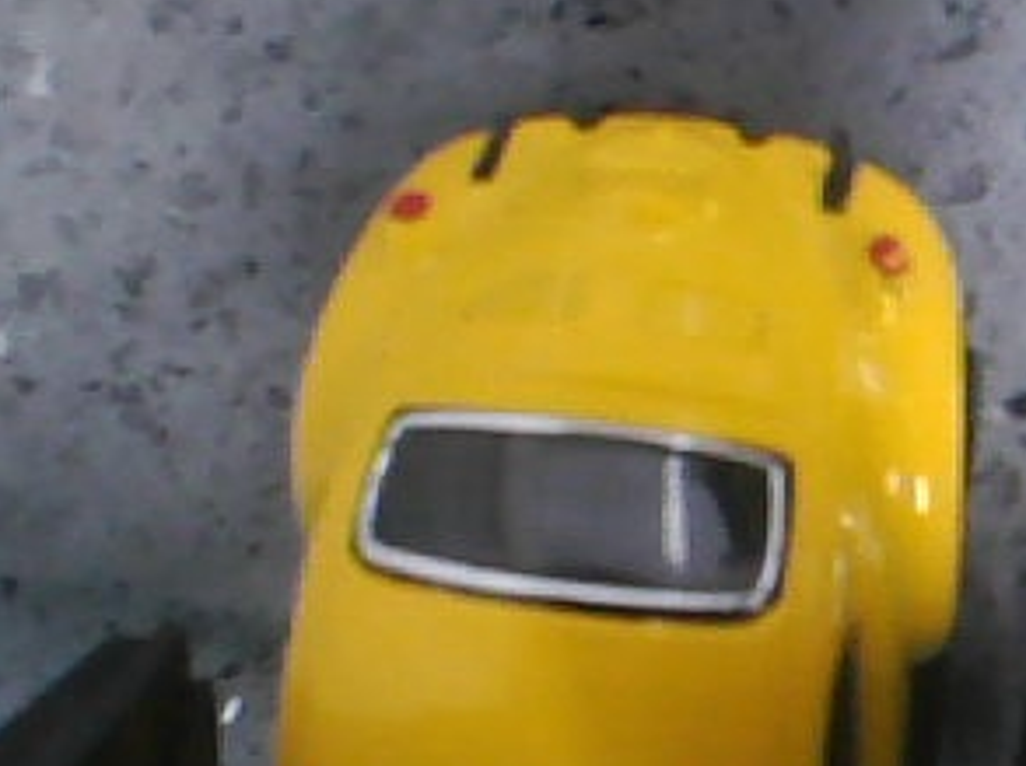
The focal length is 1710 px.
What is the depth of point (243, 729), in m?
0.15
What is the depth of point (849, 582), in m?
0.10
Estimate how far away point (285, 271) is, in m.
0.14
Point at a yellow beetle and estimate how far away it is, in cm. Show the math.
Pixel: (632, 428)
Endpoints: (283, 674), (909, 713)
Size in pixels = √((909 − 283)² + (713 − 674)²) = 627 px
Real size ≈ 3.9 cm
Distance = focal length × real size ÷ size in pixels = 1710 × 3.9 ÷ 627 = 10.6 cm
